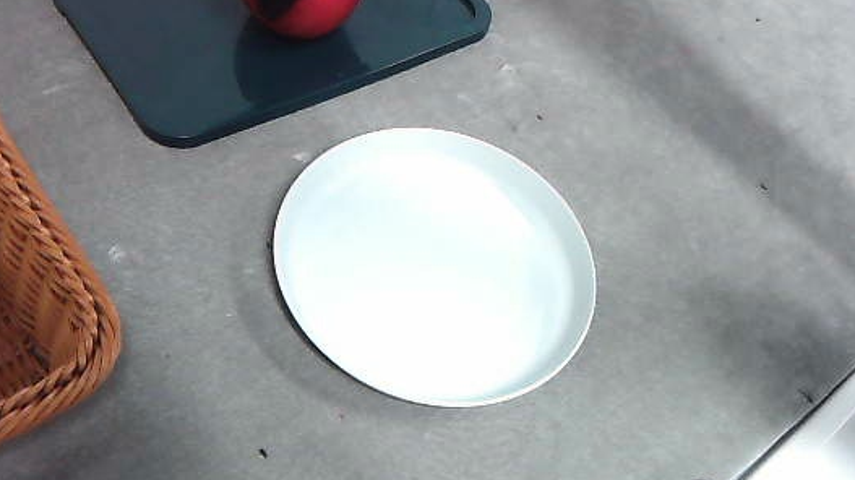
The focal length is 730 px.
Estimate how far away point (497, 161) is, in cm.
46.2
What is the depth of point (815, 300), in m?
0.481
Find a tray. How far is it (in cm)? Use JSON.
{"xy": [198, 70], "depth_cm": 46.3}
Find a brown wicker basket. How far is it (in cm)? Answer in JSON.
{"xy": [36, 346], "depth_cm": 34.9}
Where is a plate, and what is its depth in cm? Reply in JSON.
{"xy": [435, 273], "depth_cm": 42.7}
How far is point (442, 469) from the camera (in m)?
0.375
